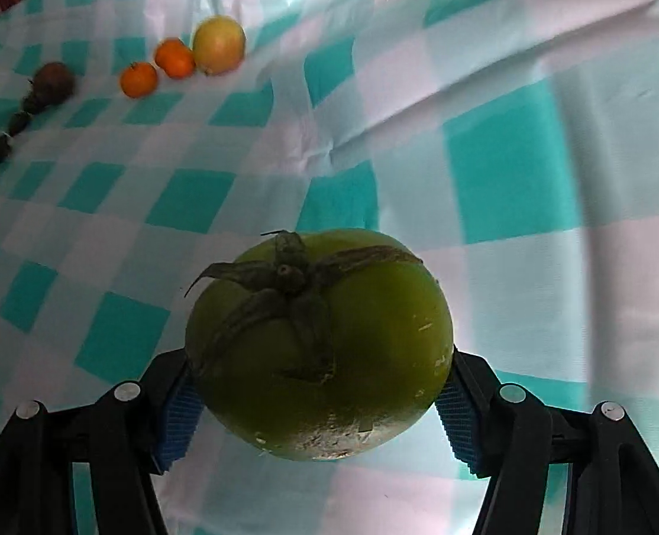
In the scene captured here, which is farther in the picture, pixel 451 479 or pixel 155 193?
pixel 155 193

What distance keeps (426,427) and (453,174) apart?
0.373ft

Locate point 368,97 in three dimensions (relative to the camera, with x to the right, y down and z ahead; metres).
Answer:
(0.022, -0.095, 0.189)

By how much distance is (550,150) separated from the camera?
0.346 ft

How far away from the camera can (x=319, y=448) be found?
0.250ft

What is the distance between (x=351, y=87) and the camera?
0.656 ft

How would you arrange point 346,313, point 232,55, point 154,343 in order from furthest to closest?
point 232,55 → point 154,343 → point 346,313

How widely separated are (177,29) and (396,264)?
0.449m

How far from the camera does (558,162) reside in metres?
0.103

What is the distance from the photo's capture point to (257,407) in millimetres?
72

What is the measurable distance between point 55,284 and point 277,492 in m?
0.213

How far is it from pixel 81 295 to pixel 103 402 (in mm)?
183

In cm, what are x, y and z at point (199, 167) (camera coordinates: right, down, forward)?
(-10.2, -7.7, 26.3)

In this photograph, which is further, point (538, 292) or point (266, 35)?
point (266, 35)

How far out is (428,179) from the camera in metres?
0.160

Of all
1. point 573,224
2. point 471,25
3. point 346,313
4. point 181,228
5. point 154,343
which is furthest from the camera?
point 181,228

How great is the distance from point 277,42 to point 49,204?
27.0 cm

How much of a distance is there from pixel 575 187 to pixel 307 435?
0.359 feet

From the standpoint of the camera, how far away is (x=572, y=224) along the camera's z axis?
0.103m

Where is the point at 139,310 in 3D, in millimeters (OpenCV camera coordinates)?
(-116, 29, 201)

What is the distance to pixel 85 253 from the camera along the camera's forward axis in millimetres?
228

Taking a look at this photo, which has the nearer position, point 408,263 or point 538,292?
point 408,263

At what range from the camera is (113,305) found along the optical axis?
0.668 feet
